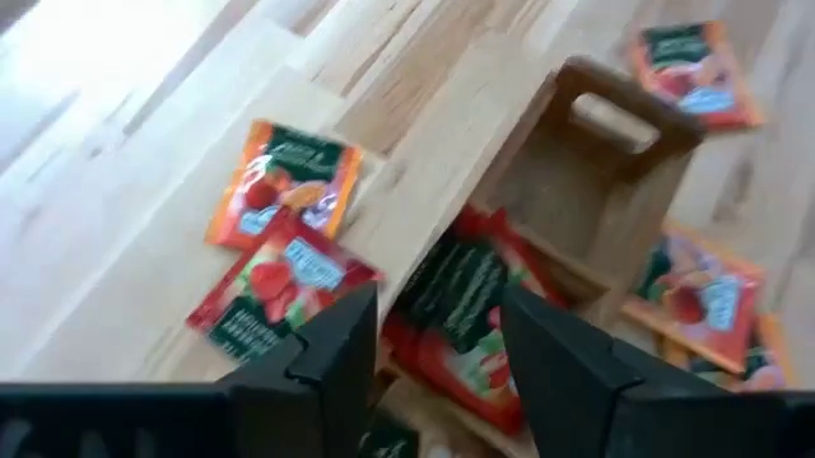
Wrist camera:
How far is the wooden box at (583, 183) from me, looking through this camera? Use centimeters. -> The wooden box at (583, 183) is at a depth of 22.4 cm.
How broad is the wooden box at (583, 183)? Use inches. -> The span of the wooden box at (583, 183) from edge to edge is 3.1 in.
